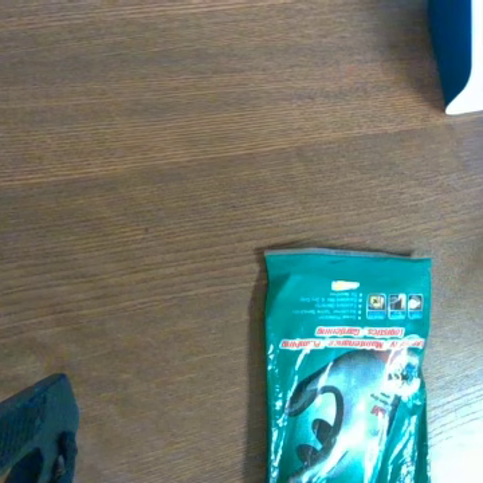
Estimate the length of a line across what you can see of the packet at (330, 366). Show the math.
Physical size ≈ 12.2 cm
Endpoints: (267, 366), (419, 366)
Size in pixels = 419 − 267 = 152 px
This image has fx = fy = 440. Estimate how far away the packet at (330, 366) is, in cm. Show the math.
Distance from the camera = focal length × physical size ÷ size in pixels = 440 × 12.2 ÷ 152 = 35.3 cm
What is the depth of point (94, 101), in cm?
32.4
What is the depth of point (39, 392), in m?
0.082
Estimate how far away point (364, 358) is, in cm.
34.1
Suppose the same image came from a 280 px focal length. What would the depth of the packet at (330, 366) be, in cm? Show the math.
Distance from the camera = focal length × physical size ÷ size in pixels = 280 × 12.2 ÷ 152 = 22.5 cm
